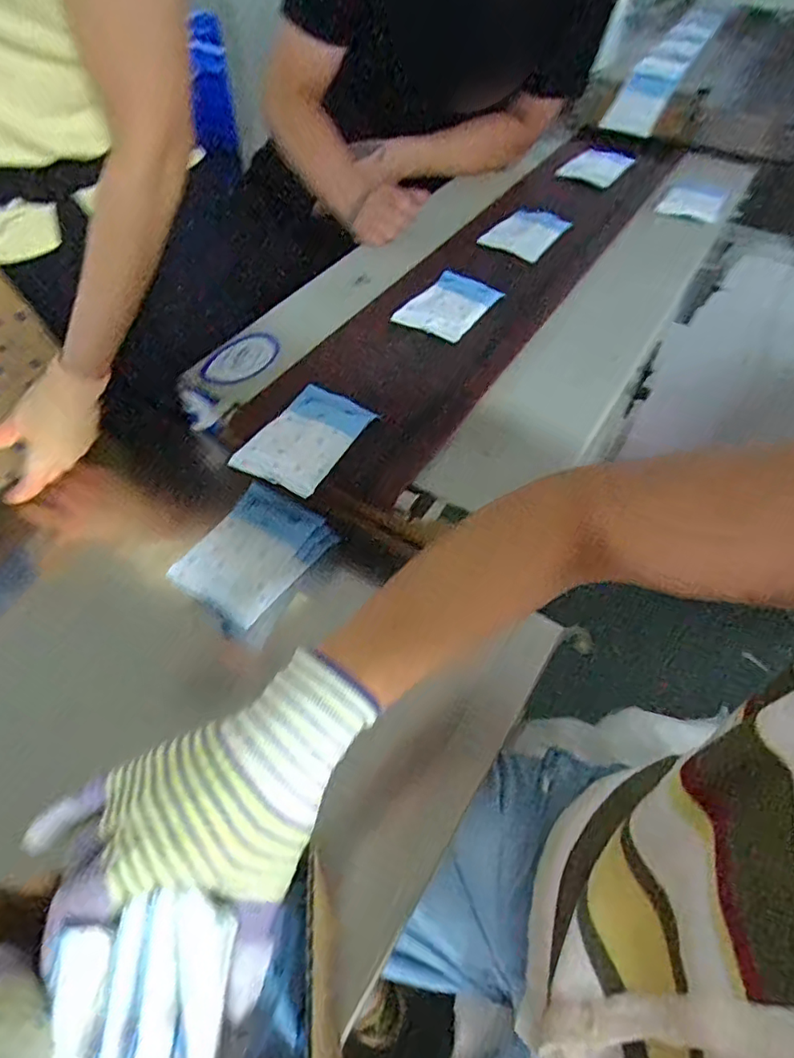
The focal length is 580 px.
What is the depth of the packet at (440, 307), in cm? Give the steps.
Opposite edges: (390, 321), (504, 295)
Actual size ≈ 14.0 cm
Size in the image = √((504 - 390)² + (321 - 295)²) = 117 px
Depth = focal length · actual size / size in the image = 580 · 14.0 / 117 = 69.4 cm
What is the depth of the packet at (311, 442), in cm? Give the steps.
Opposite edges: (228, 465), (376, 415)
Actual size ≈ 14.9 cm
Size in the image = √((376 - 228)² + (465 - 415)²) = 156 px
Depth = focal length · actual size / size in the image = 580 · 14.9 / 156 = 55.4 cm
